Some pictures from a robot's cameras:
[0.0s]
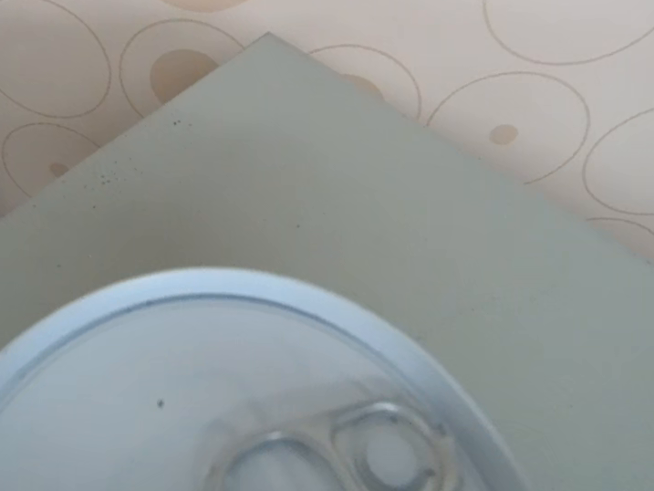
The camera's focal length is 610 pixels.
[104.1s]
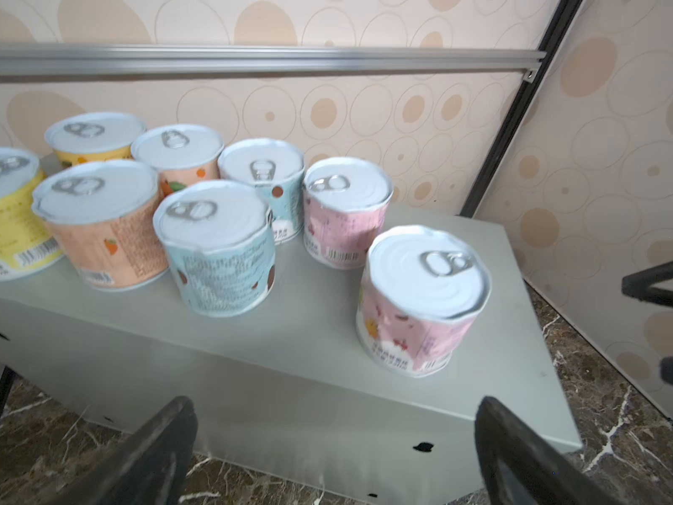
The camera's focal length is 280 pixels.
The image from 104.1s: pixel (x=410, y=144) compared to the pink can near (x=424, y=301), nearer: The pink can near (x=424, y=301)
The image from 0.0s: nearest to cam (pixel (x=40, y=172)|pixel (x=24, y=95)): Pixel (x=24, y=95)
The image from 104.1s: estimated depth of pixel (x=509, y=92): 75 cm
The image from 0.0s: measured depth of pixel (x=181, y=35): 39 cm
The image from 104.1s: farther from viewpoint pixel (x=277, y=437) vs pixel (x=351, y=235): Pixel (x=277, y=437)
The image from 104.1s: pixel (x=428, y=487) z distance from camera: 29 cm
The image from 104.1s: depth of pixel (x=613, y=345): 67 cm
